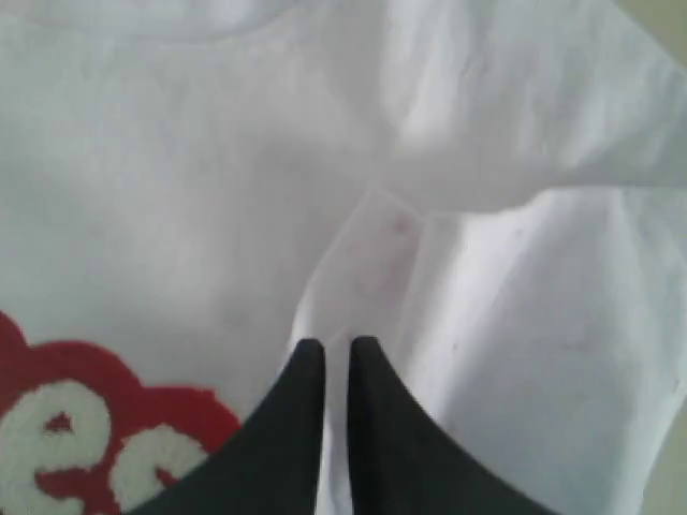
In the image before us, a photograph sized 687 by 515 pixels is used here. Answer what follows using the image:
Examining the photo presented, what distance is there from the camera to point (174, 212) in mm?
168

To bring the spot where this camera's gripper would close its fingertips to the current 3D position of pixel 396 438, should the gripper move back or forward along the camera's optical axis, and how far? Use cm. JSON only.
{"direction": "back", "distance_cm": 4.3}

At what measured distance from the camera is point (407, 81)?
0.560 ft

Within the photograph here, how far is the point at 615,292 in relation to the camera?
0.536 ft

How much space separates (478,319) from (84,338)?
12.1 centimetres

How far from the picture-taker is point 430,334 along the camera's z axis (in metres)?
0.159

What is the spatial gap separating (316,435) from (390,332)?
0.079 metres

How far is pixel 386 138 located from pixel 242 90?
0.049m

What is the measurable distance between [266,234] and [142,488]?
3.22 inches

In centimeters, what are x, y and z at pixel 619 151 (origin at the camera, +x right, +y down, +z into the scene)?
(8.7, -2.6, 16.7)

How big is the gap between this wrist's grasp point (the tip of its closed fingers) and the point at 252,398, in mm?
49

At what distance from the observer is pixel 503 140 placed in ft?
0.556

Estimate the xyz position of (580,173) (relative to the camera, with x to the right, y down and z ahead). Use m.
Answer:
(0.075, -0.019, 0.167)

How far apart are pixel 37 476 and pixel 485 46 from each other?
191 mm

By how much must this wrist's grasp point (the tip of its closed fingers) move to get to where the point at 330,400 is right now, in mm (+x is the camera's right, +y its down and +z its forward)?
(-3, 17, 37)

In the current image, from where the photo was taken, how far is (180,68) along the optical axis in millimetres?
172

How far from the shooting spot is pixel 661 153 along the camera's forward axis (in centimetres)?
16.7

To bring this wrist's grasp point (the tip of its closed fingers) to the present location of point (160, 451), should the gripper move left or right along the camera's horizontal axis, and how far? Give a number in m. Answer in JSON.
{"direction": "left", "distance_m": 0.052}

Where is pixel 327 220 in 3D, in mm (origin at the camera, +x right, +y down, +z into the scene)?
(-4, -5, 167)

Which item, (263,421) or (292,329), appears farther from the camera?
(292,329)

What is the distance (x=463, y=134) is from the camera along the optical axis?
17.0 cm

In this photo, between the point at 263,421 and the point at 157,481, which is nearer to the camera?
the point at 263,421

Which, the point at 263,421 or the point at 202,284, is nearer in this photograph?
the point at 263,421

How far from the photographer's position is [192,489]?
0.206 feet

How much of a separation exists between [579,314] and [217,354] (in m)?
0.112
